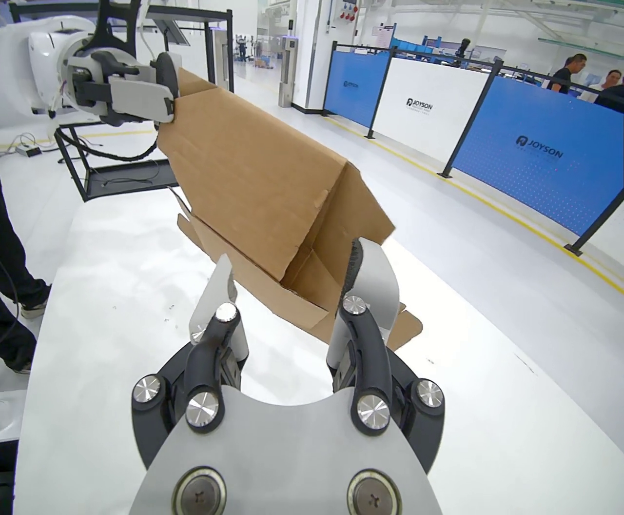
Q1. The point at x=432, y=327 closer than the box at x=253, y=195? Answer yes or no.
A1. No.

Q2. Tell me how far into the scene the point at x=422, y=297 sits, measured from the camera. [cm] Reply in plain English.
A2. The camera is separated from the point at x=422, y=297 by 37.1 centimeters.

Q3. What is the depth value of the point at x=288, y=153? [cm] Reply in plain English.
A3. The distance from the camera to the point at x=288, y=153 is 12.2 centimeters.

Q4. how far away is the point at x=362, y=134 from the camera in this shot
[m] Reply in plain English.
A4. From the lens, the point at x=362, y=134 is about 3.304 meters away.

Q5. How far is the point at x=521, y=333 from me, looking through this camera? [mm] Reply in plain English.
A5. From where the picture was taken, the point at x=521, y=333 is about 1107 millimeters away.

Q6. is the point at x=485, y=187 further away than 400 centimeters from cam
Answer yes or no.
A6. No.

